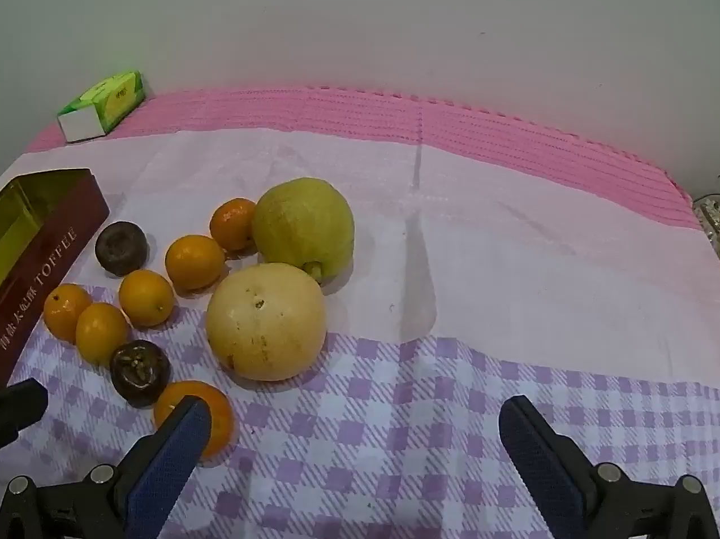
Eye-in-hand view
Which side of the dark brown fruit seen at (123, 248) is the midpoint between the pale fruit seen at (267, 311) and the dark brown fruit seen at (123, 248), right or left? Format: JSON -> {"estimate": "right"}
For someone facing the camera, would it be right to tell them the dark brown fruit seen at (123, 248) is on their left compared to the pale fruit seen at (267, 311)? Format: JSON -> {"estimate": "no"}
